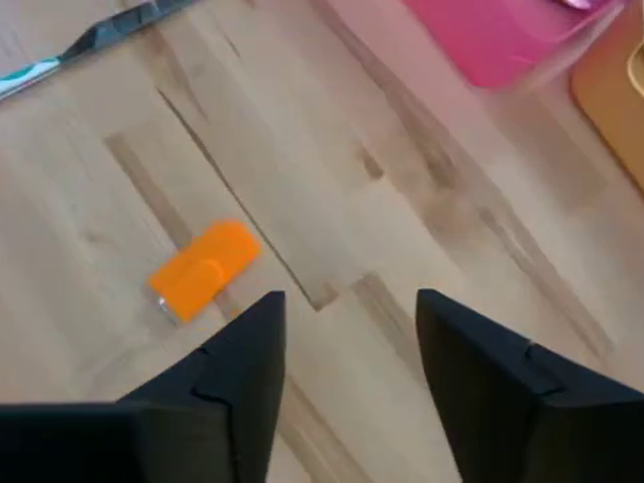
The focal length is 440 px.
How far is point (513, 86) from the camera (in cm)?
30.6
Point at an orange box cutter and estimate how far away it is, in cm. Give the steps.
Location: (196, 274)
Opposite edges: (164, 304), (245, 227)
Size in the image = √((245 − 164)² + (304 − 227)²) = 112 px
True size ≈ 6.1 cm
Distance from the camera = focal length × true size / size in the image = 440 × 6.1 / 112 = 24.0 cm
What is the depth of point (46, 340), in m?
0.23
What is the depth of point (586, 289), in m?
0.28
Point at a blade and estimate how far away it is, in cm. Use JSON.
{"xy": [110, 31], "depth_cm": 26.8}
